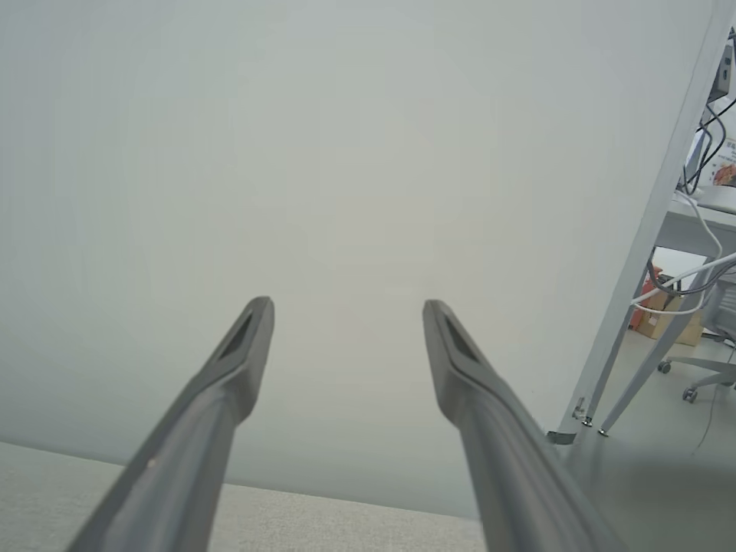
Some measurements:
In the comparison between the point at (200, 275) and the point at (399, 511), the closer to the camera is the point at (399, 511).
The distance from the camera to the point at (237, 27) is 45.0 cm.
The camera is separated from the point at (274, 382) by 55.6 cm.
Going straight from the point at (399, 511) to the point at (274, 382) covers 24.3 cm.
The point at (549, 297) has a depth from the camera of 55.6 cm.
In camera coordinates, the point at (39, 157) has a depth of 46.6 cm.
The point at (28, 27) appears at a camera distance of 42.7 cm.
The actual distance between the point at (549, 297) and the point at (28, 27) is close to 79.0 cm.
